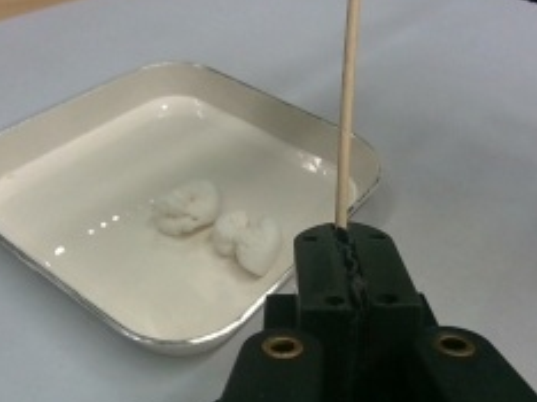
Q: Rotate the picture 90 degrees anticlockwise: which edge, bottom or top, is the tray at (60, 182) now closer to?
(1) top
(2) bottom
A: (2)
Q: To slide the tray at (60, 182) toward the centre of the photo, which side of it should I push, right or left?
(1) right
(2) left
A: (2)
